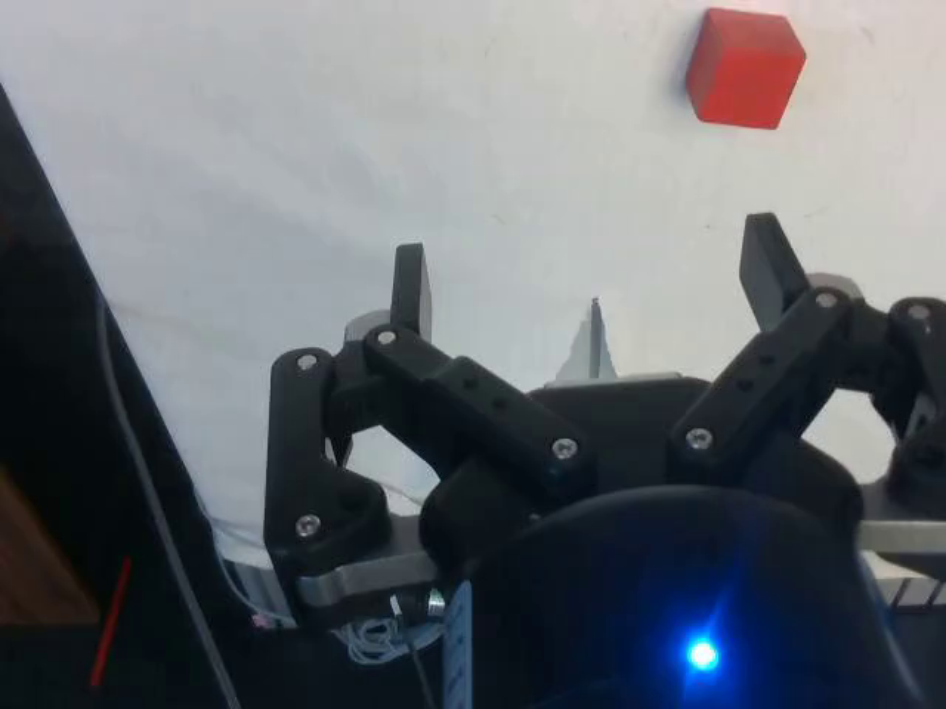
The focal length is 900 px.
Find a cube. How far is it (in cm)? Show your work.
Pixel: (742, 67)
Endpoints: (688, 62), (798, 76)
Size in pixels = sqrt((798 - 688)**2 + (76 - 62)**2) = 111 px
Physical size ~ 6.8 cm
Distance = focal length * physical size / size in pixels = 900 * 6.8 / 111 = 55.1 cm
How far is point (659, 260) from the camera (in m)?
0.673
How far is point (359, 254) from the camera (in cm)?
66.6
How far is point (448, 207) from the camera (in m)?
0.636
